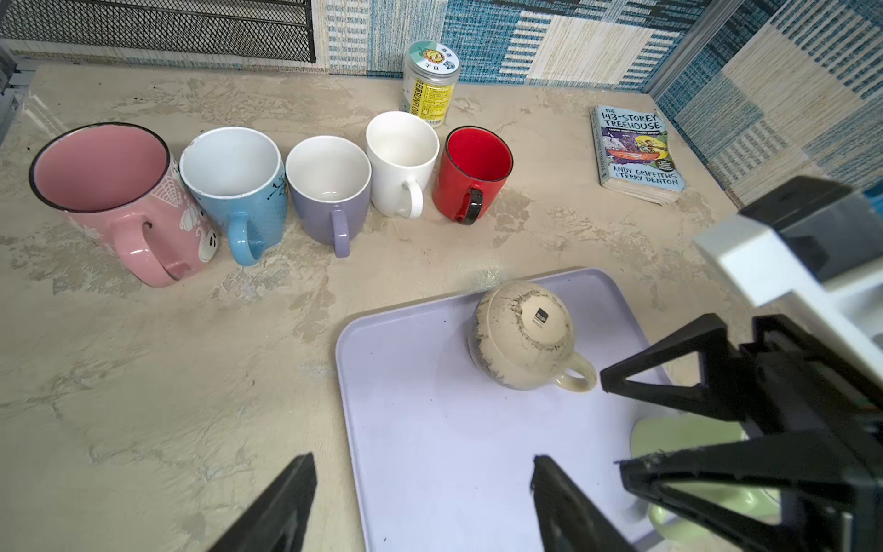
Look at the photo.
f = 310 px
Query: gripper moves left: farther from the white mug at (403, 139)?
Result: no
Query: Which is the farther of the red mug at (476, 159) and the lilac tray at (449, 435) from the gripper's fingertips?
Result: the red mug
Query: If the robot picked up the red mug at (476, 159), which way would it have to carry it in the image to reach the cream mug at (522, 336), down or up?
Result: down
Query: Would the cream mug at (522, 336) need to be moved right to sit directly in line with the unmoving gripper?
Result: no
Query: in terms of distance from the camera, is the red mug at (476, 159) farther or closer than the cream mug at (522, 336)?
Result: farther
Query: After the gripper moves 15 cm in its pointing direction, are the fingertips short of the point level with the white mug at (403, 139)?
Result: yes
